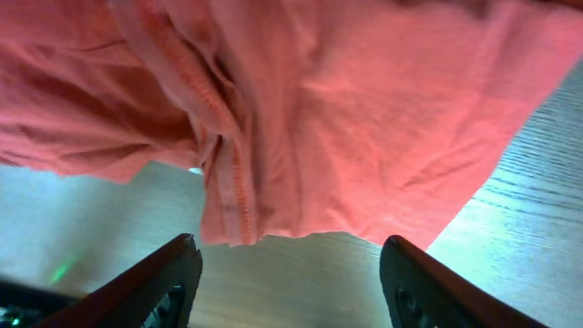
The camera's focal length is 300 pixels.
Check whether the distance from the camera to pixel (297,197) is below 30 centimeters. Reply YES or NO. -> YES
